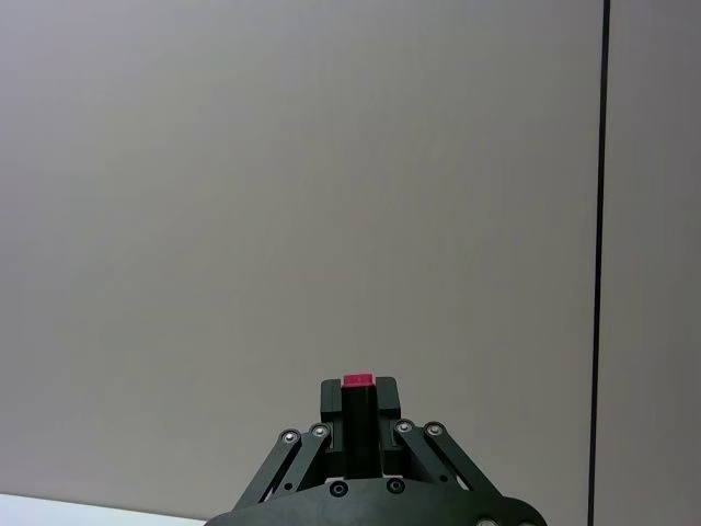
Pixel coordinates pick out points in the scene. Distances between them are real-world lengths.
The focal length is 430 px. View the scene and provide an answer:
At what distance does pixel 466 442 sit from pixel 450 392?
46mm

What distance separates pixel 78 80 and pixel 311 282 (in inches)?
11.48

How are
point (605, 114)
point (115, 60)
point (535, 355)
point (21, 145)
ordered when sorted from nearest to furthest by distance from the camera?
point (605, 114)
point (535, 355)
point (115, 60)
point (21, 145)

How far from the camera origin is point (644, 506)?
33.4 centimetres

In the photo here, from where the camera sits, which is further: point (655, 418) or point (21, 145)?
point (21, 145)

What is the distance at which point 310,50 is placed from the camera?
1.125ft

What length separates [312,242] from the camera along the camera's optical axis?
0.370 meters

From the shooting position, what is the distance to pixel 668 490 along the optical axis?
327 millimetres

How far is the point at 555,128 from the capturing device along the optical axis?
0.306 m

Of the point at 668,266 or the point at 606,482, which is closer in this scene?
the point at 668,266

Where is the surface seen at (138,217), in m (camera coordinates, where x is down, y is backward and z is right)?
(-0.044, -0.412, -0.202)

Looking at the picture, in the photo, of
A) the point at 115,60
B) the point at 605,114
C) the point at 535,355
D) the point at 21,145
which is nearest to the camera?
the point at 605,114

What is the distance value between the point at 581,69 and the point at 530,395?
244 millimetres

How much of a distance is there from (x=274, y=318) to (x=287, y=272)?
1.79 inches

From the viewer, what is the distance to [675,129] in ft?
0.940

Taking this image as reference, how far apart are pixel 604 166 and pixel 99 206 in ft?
1.448

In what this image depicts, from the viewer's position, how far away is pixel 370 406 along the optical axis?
14.8cm

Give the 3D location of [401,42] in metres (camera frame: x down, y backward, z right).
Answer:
(-0.167, -0.324, 0.040)

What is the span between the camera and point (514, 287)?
0.332m

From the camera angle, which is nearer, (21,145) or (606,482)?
(606,482)

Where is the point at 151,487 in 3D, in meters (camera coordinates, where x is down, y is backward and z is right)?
(0.245, -0.467, -0.215)

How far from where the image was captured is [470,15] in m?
0.309

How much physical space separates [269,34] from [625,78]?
26.6 centimetres
